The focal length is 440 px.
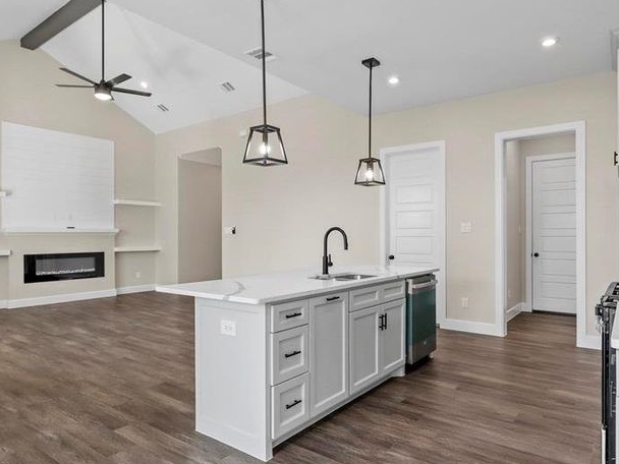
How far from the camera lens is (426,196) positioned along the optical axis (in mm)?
5553

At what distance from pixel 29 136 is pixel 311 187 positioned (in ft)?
15.9

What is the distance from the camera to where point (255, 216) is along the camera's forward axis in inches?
289

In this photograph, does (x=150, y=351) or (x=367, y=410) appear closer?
(x=367, y=410)

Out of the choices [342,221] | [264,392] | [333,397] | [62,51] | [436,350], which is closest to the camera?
[264,392]

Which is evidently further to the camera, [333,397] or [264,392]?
[333,397]

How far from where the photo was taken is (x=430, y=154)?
5520 millimetres

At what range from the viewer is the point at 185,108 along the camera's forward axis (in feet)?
25.8

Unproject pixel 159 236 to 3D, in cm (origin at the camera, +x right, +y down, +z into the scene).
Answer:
(-309, 9, 919)

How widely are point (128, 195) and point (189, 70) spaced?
3220mm

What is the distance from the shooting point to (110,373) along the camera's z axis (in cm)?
382

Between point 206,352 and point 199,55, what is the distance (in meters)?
4.90

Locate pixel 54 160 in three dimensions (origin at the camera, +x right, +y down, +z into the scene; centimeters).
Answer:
(-437, -124, 769)

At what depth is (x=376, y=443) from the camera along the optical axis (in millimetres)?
2493

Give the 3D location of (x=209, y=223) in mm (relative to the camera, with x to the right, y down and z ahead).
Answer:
(-2153, -188, 9559)

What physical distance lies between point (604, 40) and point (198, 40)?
3387 mm

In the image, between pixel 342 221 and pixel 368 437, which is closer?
pixel 368 437

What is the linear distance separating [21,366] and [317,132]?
4455 millimetres

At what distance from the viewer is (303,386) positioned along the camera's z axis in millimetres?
2565

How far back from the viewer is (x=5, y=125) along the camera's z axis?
283 inches

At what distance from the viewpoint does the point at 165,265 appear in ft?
29.7

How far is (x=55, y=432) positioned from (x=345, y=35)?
347 centimetres

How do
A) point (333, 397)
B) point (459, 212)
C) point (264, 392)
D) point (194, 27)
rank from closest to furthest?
point (264, 392), point (333, 397), point (194, 27), point (459, 212)
